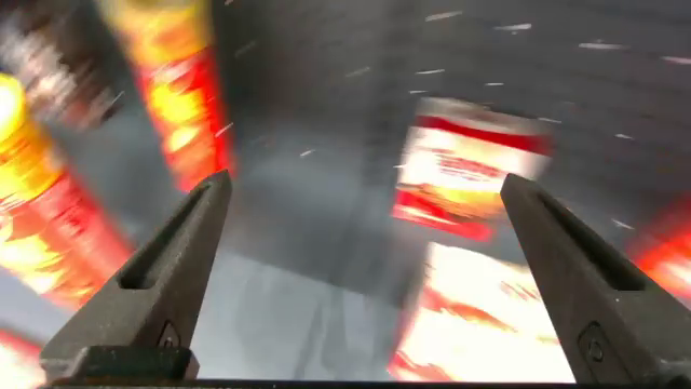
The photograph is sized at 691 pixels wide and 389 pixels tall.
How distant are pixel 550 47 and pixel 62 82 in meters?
0.549

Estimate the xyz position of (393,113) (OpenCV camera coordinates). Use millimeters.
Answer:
(55, -90, 408)

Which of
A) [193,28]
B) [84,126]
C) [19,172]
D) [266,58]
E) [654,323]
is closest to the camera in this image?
[654,323]

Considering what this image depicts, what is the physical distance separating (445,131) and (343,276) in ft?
0.608

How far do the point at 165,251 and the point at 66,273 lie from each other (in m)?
0.235

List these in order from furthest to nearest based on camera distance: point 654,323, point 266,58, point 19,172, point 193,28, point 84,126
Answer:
point 84,126 → point 266,58 → point 193,28 → point 19,172 → point 654,323

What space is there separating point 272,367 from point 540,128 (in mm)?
359

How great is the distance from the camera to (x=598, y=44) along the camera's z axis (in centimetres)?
31.0

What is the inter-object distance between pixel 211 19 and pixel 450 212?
0.346 meters

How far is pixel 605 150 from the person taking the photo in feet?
1.261

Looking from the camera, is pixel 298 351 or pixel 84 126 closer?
pixel 298 351

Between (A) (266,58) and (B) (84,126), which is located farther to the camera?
(B) (84,126)

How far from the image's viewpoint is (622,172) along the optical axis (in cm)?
39.9

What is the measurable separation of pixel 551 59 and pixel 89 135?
0.589 metres

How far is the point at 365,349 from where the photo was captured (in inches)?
13.01

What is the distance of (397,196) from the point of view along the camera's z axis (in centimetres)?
44.7

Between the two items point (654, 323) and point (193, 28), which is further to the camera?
point (193, 28)

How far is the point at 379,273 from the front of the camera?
387mm

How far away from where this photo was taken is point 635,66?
317 millimetres

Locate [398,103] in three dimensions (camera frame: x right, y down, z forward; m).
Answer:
(0.060, -0.100, 0.396)

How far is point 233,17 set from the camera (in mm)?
375

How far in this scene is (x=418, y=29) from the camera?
33.4 centimetres

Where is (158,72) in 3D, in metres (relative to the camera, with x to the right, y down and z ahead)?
(-0.171, -0.109, 0.323)
